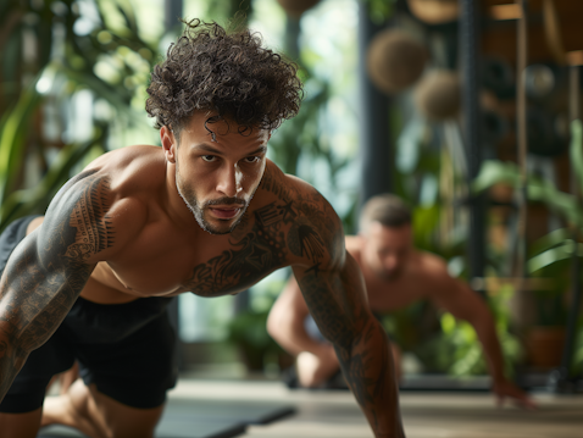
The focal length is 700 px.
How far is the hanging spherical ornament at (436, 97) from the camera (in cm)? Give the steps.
Edges: (436, 68), (436, 120)
Real size ≈ 28.7 cm
Size in the image = 120 − 68 = 52 px
Depth = focal length × real size / size in the image = 700 × 28.7 / 52 = 386.3 cm
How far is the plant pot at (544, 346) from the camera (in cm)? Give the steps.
Edges: (545, 326), (545, 368)
Real size ≈ 23.3 cm
Size in the image = 368 − 326 = 42 px
Depth = focal length × real size / size in the image = 700 × 23.3 / 42 = 388.3 cm
